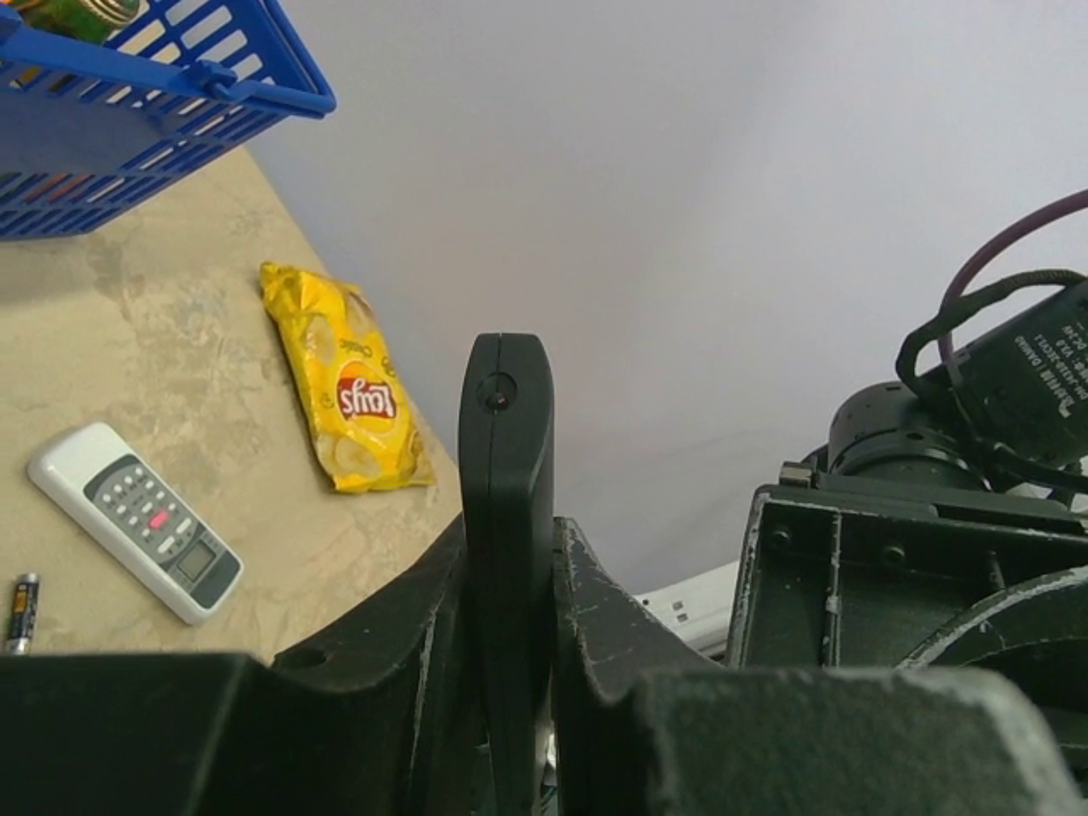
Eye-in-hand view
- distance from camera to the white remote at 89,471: 37.4 cm
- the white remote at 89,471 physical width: 5.1 cm
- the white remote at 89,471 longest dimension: 13.1 cm
